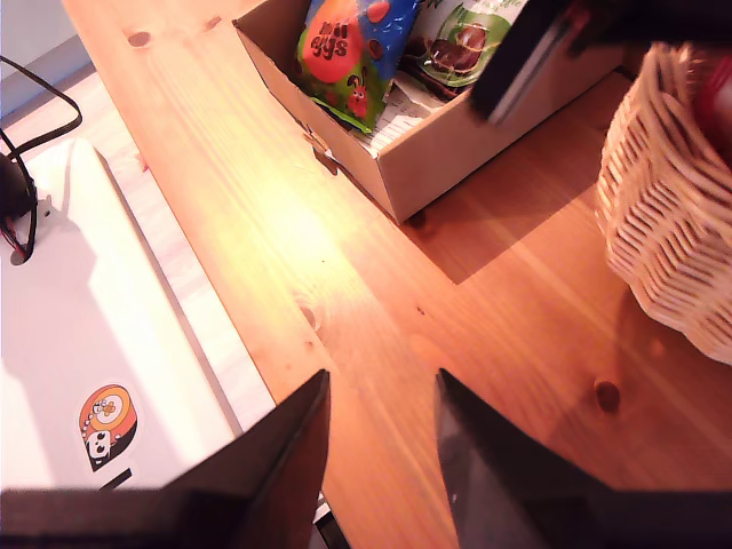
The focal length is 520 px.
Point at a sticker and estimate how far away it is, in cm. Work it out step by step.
Position in the image: (108, 418)
Edges: (80, 435), (136, 415)
Span in the image = sqrt((136 - 80)^2 + (435 - 415)^2) = 59 px
Real span: about 3.8 cm
Depth = focal length * real span / span in the image = 520 * 3.8 / 59 = 33.5 cm
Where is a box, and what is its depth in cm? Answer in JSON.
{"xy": [426, 160], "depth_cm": 31.9}
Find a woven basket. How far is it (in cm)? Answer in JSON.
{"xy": [665, 183], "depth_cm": 19.6}
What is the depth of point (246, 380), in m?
0.32
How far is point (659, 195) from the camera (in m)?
0.20
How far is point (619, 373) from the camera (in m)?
0.27
